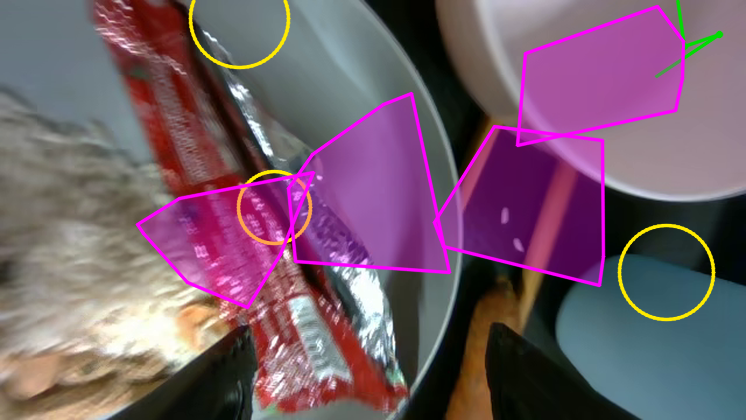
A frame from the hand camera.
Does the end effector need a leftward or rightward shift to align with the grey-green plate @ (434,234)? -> Right.
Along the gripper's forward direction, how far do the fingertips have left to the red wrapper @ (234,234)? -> Something like 1.9 cm.
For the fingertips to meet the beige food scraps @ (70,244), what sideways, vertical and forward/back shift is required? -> Should be 8.0 cm left, 2.0 cm up and 1.5 cm forward.
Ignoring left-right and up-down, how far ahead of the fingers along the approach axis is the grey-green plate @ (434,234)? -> Something like 4.2 cm.
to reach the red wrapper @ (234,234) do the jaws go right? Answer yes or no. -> no
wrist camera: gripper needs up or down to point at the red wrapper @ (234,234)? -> The gripper should go up.
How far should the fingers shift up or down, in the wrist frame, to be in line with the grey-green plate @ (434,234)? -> Nudge it 0.8 cm up.
